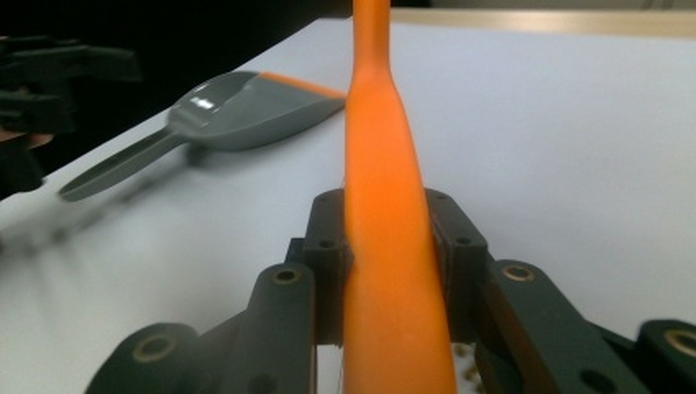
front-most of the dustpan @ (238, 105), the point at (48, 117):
the point at (48, 117)
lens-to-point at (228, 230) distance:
10.1 in
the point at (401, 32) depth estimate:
17.4 in
